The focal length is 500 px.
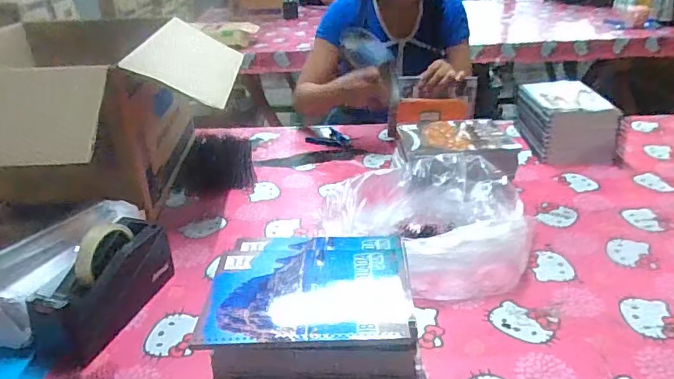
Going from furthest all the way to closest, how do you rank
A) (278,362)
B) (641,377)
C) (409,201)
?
(409,201), (641,377), (278,362)

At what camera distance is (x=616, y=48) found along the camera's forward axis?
8.267ft

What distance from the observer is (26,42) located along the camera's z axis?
118.7 cm

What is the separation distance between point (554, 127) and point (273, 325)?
84.8 centimetres

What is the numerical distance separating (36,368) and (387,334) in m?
0.469

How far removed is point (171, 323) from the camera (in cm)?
69.2

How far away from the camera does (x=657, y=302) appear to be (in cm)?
69.4

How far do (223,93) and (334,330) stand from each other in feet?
1.836

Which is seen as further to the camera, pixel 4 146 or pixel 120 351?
pixel 4 146

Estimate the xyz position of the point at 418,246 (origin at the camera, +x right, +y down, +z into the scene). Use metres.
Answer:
(0.115, 0.080, 0.703)

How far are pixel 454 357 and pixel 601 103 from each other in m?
0.832

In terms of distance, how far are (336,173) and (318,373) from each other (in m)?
0.626

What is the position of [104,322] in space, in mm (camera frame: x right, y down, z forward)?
(-304, 174, 656)

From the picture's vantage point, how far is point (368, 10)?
132.5 cm

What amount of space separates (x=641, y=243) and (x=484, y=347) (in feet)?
1.245

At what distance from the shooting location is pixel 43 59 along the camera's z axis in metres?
1.234

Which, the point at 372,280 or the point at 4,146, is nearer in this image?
the point at 372,280

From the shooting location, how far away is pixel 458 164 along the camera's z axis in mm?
848

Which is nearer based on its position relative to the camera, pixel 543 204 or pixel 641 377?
pixel 641 377

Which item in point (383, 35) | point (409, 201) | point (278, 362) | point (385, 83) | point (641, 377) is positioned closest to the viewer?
point (278, 362)

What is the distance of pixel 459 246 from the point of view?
0.703 m

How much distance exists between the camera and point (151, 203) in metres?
0.914

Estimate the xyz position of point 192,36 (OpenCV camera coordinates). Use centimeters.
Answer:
(-31.0, -32.8, 107.7)
